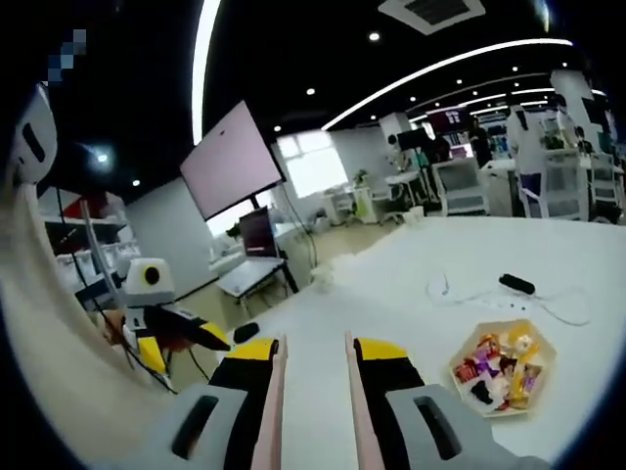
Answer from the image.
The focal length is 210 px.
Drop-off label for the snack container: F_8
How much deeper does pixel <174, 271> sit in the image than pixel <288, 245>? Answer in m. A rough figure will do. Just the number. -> 1.0
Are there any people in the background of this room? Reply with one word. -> Yes
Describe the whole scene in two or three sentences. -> A gripper with yellow and black parts reaches over a white table in an office with a dark ceiling and bright strip lights. A container of wrapped snacks sits on the right of the table near a white cable, and another gripper-like device is on the left. Behind the table are a large screen, a laptop, chairs and several people.
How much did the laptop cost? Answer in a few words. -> Can't tell from the photo.
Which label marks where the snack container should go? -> The snack container should go to F_8.
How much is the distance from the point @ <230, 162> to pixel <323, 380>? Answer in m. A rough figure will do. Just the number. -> 0.8
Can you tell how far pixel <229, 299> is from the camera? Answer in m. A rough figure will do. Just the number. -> 3.0
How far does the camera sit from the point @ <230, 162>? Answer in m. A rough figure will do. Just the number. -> 0.7
